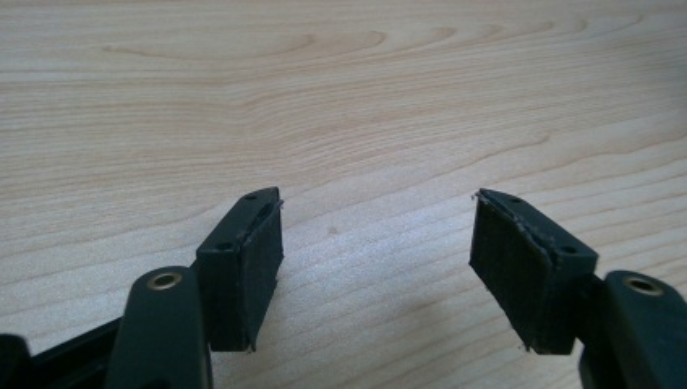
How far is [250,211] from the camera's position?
80 millimetres

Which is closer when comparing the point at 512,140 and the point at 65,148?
the point at 65,148

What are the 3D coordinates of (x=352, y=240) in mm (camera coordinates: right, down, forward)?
(3, 16, 123)

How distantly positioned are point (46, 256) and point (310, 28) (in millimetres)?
159

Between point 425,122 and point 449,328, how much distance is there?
93mm

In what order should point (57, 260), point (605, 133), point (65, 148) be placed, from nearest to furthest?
point (57, 260)
point (65, 148)
point (605, 133)

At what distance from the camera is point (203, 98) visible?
151 millimetres

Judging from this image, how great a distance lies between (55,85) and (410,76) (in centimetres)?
15.8

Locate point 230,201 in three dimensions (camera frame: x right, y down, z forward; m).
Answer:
(-0.040, 0.002, 0.124)

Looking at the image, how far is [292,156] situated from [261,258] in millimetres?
68

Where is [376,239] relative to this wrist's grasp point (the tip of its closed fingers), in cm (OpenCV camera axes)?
(0.2, 0.8, 1.1)

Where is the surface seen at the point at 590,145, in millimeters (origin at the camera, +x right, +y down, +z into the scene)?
(123, -25, 174)

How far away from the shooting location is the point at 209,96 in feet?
0.499

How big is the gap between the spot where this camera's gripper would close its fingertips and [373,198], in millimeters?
22

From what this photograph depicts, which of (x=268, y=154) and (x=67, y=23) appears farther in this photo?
(x=67, y=23)

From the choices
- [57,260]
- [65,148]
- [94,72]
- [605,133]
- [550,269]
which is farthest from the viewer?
[605,133]

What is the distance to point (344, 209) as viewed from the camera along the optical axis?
0.425ft

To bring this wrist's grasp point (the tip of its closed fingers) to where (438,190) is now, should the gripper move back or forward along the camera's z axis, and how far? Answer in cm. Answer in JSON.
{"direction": "forward", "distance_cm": 2.9}

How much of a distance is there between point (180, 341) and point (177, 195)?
82mm

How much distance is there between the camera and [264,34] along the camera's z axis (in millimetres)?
184

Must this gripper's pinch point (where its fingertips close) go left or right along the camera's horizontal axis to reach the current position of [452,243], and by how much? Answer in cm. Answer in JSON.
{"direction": "right", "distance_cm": 3.0}

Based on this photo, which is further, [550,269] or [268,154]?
[268,154]

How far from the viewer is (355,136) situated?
15.2 cm

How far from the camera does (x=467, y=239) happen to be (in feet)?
0.430

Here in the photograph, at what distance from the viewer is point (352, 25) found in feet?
0.668

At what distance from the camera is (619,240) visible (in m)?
0.142

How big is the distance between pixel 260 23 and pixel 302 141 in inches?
3.45
